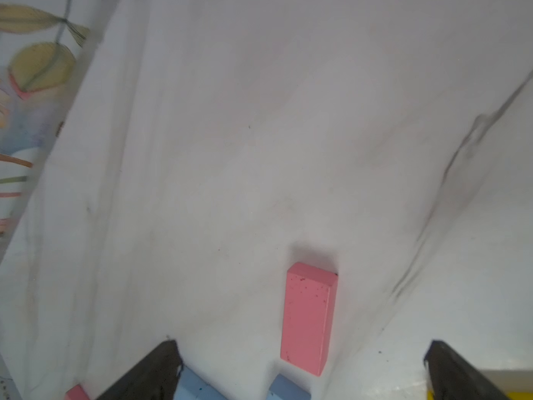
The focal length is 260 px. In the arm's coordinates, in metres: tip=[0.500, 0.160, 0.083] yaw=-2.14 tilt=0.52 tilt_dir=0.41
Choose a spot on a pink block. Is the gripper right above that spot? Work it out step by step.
Pink block: pixel (310, 282)
Going straight down, the gripper lands at: (351, 283)
Error right in the picture ≈ -0.020 m
Error up in the picture ≈ 0.002 m
Picture right, in the arm's axes = (cos(yaw), sin(yaw)) = (cos(-2.14), sin(-2.14)) = (-0.539, -0.842)
Picture up, in the arm's axes = (-sin(yaw), cos(yaw)) = (0.842, -0.539)
Move = error right * picture right + error up * picture up = -0.020 * (-0.539, -0.842) + 0.002 * (0.842, -0.539) = (0.012, 0.016) m
Target = tip + move = (0.500, 0.160) + (0.012, 0.016) = (0.512, 0.176) m
Length of the move = sqrt(0.012^2 + 0.016^2) = 0.02000 m
Lined up (within 0.02 m)? 0.02000 >= 0.02, so no
